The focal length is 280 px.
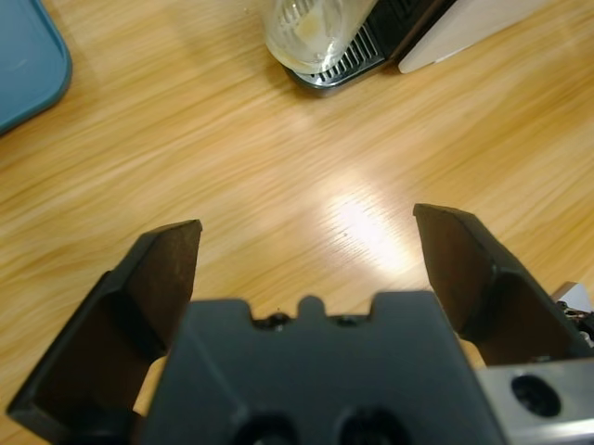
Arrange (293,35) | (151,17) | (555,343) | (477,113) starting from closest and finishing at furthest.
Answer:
(555,343) → (293,35) → (151,17) → (477,113)

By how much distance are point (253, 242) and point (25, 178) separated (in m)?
0.16

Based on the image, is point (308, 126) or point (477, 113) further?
point (477, 113)

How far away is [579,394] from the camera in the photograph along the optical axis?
0.05 meters

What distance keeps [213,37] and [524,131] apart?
0.996 feet

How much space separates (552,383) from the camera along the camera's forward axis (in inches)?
1.91

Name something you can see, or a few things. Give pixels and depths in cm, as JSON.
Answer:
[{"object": "little pale amber coffee", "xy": [315, 20], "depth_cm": 15.8}]

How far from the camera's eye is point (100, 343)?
70mm

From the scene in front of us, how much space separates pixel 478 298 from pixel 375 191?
17.4 centimetres

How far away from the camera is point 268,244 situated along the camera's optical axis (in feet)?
0.74

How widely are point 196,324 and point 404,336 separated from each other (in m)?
0.04

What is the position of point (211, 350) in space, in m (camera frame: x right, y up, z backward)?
(-0.017, -0.021, -0.052)

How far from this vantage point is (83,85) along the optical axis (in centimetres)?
19.3

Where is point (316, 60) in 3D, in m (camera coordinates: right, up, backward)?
(0.009, 0.123, -0.188)

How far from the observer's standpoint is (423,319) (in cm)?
5.5

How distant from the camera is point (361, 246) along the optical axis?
0.793 feet

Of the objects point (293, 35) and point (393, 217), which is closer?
point (293, 35)

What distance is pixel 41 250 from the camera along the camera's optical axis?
190mm
